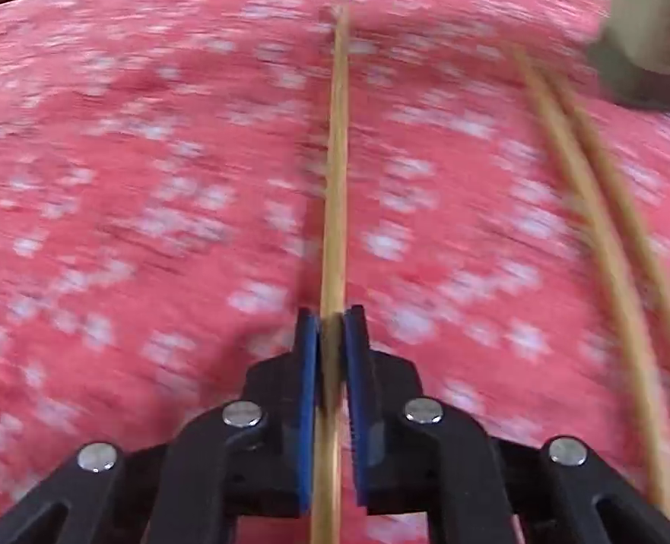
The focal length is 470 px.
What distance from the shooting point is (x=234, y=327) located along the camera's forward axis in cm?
13.4

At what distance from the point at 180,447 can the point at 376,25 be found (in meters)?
0.217

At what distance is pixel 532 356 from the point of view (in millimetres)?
127

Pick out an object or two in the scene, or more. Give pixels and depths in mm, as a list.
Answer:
- bamboo chopstick (335, 171): 157 mm
- pink flowered tablecloth (26, 209): 156 mm

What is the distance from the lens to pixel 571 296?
0.449 ft

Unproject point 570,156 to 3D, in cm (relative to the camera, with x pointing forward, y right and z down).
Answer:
(16.6, 9.5, -4.4)

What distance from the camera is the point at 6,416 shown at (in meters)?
0.115

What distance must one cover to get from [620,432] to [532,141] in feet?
0.383

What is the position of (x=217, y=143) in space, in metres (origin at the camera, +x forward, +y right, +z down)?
(0.172, -0.045, -0.049)

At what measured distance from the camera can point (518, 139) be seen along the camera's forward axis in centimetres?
17.2

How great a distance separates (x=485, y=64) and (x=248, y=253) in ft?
0.474

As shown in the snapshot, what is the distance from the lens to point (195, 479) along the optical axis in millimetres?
66

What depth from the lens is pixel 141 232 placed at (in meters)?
0.150

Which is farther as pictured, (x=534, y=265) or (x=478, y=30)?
(x=478, y=30)

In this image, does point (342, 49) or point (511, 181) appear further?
point (342, 49)

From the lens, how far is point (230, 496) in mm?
68

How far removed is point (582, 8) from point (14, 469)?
0.364 m

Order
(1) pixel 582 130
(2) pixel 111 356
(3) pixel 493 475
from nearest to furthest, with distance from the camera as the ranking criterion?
(3) pixel 493 475, (2) pixel 111 356, (1) pixel 582 130
